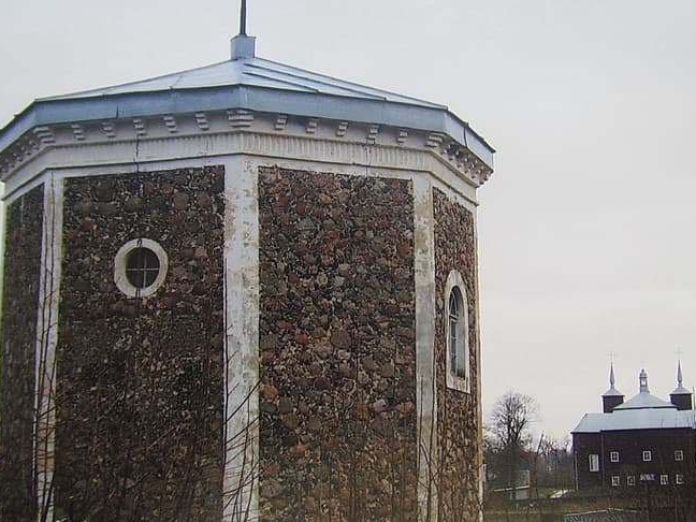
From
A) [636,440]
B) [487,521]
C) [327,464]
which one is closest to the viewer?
[487,521]

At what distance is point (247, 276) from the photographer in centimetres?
1360

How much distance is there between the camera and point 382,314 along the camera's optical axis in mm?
14015

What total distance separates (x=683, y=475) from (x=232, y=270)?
21.6 feet

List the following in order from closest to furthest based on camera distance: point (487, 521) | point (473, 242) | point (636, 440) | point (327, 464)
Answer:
1. point (487, 521)
2. point (327, 464)
3. point (473, 242)
4. point (636, 440)

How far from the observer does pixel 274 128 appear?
13893mm

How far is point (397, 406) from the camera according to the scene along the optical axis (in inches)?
547

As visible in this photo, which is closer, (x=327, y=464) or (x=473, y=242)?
(x=327, y=464)

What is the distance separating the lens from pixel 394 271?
14180 mm

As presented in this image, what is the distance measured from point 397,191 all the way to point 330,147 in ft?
3.27

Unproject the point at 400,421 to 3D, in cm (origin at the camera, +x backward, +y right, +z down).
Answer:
(-1386, 62, 190)

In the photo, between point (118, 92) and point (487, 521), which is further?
point (118, 92)

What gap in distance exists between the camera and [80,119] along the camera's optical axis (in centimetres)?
1426

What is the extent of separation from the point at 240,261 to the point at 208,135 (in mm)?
1575

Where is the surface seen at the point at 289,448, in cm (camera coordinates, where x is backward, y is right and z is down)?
(-1339, -67, 214)

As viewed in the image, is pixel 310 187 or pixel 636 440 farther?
pixel 636 440

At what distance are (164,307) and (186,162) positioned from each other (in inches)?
68.5

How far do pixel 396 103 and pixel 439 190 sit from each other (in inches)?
51.3

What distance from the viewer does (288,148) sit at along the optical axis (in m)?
14.0

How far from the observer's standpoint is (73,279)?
1413 centimetres

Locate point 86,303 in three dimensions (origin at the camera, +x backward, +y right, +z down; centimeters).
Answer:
(-1405, -312, 51)

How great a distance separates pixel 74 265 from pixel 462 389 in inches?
203

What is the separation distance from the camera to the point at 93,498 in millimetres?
7643
